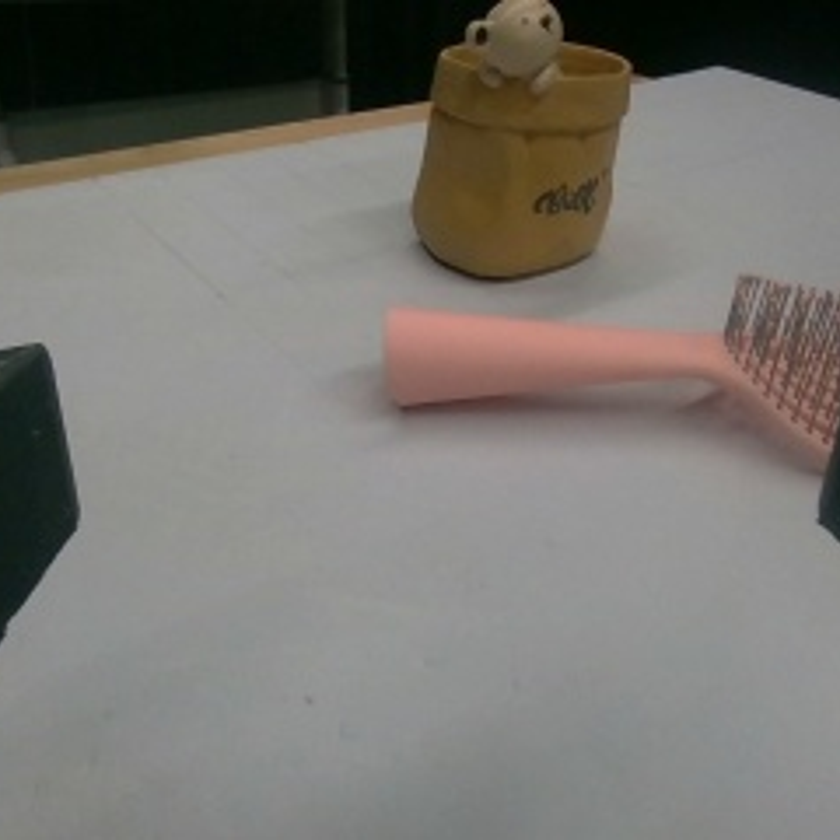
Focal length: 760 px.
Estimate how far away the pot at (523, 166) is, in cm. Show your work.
Physical size ≈ 7.4 cm
Opposite edges: (427, 123), (613, 159)
Apparent size = sqrt((613 - 427)^2 + (159 - 123)^2) = 189 px
Depth = focal length * physical size / apparent size = 760 * 7.4 / 189 = 29.8 cm
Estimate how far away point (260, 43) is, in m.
1.693
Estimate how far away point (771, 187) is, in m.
0.417
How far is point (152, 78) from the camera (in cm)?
161.0
